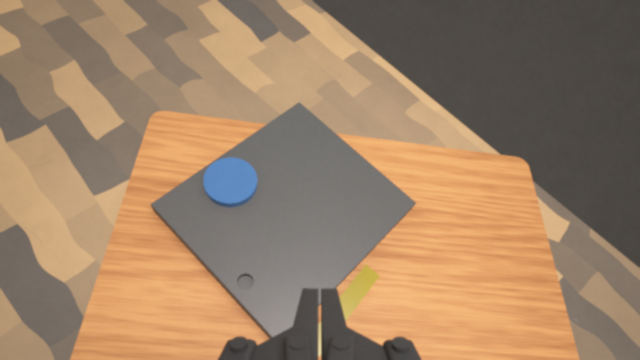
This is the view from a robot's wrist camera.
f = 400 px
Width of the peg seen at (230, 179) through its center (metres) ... 0.044
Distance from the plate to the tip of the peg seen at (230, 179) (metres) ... 0.007
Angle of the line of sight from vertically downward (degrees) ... 31
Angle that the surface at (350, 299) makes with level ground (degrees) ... 0
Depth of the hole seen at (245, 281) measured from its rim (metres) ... 0.006
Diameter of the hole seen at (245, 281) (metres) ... 0.013
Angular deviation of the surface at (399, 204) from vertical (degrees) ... 90
